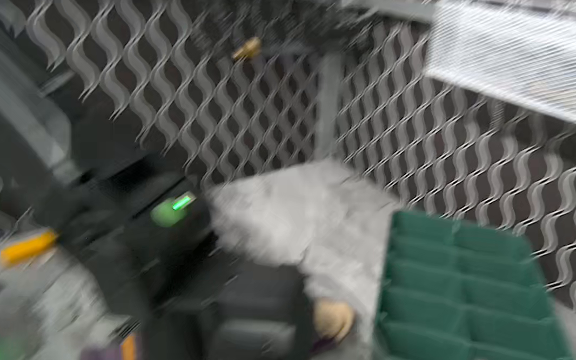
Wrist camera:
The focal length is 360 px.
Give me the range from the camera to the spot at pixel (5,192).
70.4 cm
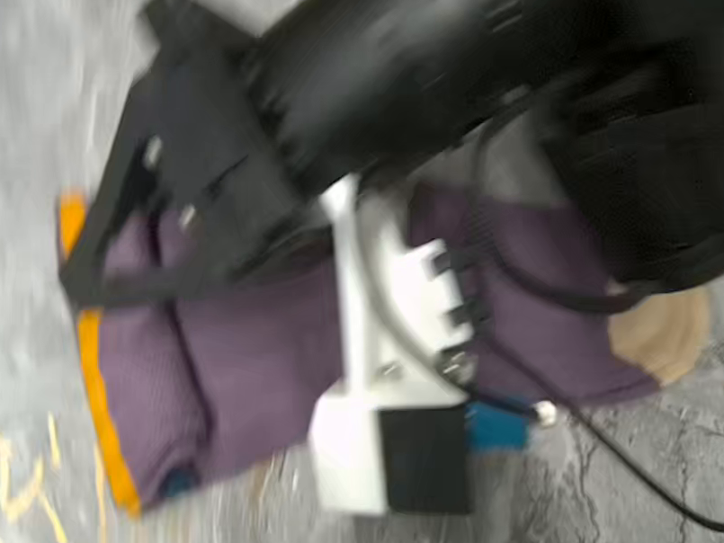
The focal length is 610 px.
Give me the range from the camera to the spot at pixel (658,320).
29.2 cm
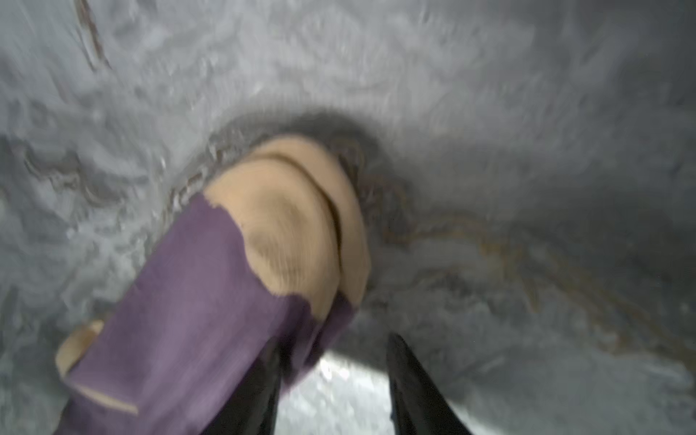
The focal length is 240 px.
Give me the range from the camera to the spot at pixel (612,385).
7.8 cm
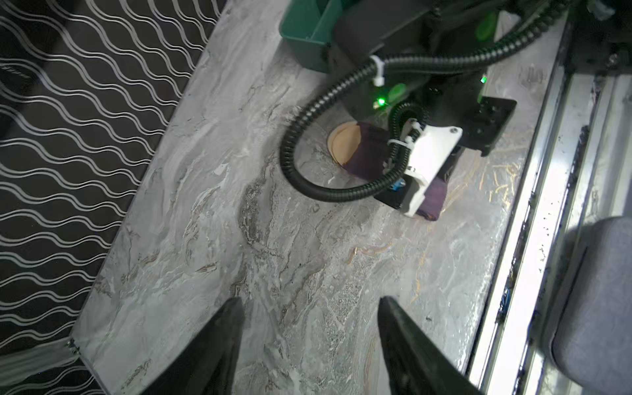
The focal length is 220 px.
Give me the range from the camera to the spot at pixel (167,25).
53.7 cm
